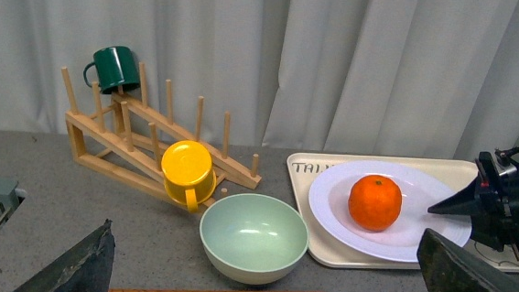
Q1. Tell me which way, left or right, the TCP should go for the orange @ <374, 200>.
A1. Pretty sure it's right.

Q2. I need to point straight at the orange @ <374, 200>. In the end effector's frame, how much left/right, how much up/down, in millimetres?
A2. Go 191 millimetres to the right and 219 millimetres down.

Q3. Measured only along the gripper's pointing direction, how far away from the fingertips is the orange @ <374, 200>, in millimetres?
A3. About 337 millimetres, forward only.

